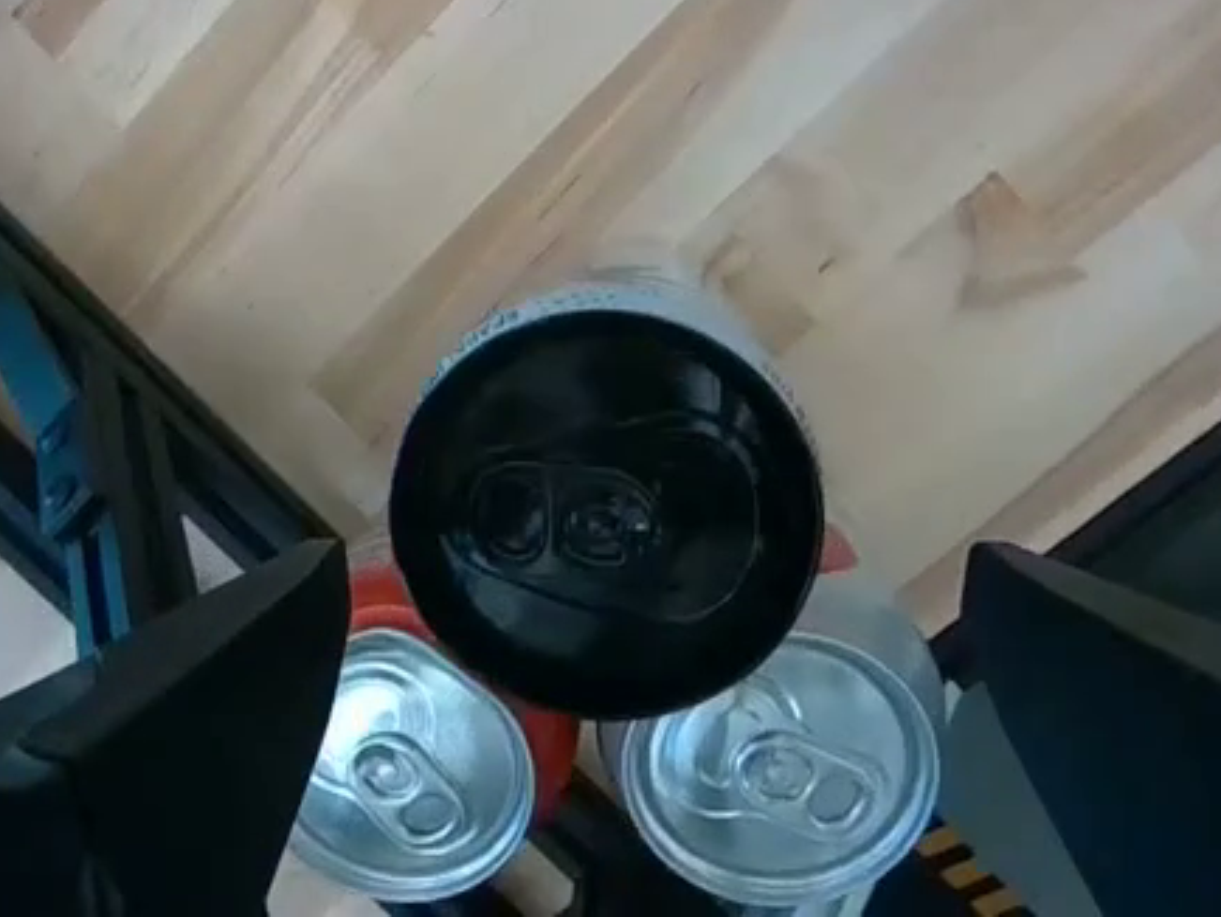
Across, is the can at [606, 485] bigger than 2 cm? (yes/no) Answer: Yes
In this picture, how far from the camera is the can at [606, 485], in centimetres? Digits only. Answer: 11.4
